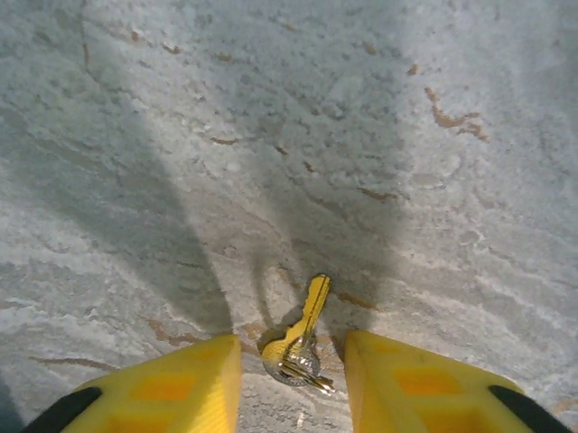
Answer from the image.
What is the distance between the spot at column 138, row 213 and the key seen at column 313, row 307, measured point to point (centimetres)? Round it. 5
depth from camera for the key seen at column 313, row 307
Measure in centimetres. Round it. 9
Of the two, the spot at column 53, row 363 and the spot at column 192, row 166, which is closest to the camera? spot at column 192, row 166
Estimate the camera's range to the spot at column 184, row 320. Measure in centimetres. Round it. 10
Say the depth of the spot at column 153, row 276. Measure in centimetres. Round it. 9
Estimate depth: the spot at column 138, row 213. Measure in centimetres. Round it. 9
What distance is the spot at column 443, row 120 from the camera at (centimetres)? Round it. 7
